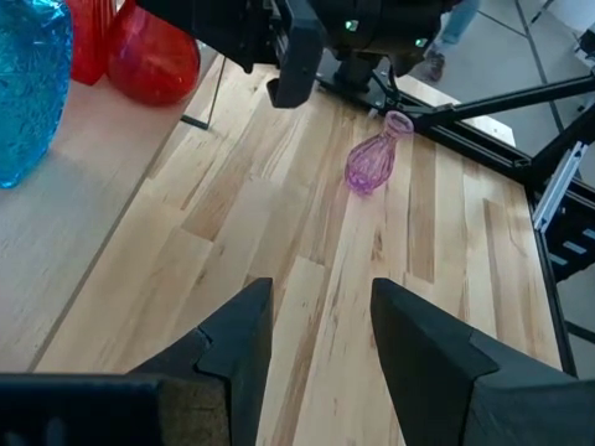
pixel (267,331) depth (from camera) (centimeters) = 9
camera-nearest of pixel (296,94) and pixel (336,50) = pixel (296,94)
range offset pixel (153,299) behind pixel (205,423) (centimeters) = 32
depth reading for pixel (88,84) (centimeters) = 29
camera depth of pixel (124,260) (centimeters) = 38
distance between pixel (124,260) and pixel (88,84) (centimeters) = 16
